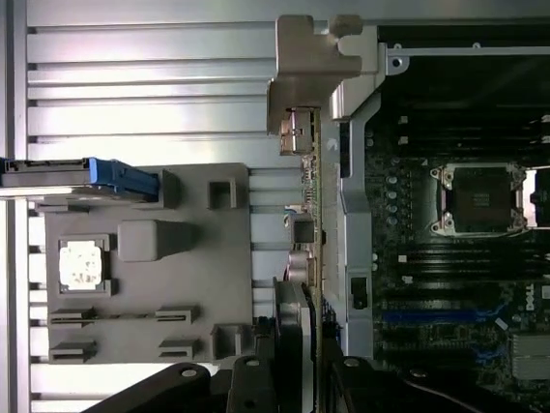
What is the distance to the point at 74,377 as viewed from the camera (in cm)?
40.1

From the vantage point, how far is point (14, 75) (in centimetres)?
41.9

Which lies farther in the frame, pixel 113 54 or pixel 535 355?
pixel 113 54

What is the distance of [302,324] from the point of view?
0.128 m

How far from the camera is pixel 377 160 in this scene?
389 mm

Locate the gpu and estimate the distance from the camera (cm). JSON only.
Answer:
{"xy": [311, 276], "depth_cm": 14.3}

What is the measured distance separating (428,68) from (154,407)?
0.880 feet

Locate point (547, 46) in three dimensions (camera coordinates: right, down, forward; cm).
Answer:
(17.2, -10.1, 24.3)

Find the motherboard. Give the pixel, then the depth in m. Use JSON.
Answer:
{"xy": [467, 276], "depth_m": 0.380}

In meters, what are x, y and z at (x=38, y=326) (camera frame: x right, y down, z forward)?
(-0.260, 0.132, 0.408)

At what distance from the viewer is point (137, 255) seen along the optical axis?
26.0 cm

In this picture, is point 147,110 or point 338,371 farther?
point 147,110

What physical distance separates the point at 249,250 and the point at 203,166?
10.2 centimetres

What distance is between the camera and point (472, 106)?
0.386 meters

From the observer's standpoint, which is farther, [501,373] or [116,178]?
[501,373]

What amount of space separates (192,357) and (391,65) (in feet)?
1.033

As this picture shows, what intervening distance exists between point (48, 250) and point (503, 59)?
443 millimetres

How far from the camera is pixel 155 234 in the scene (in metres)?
0.261

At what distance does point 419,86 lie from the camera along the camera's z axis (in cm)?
31.9
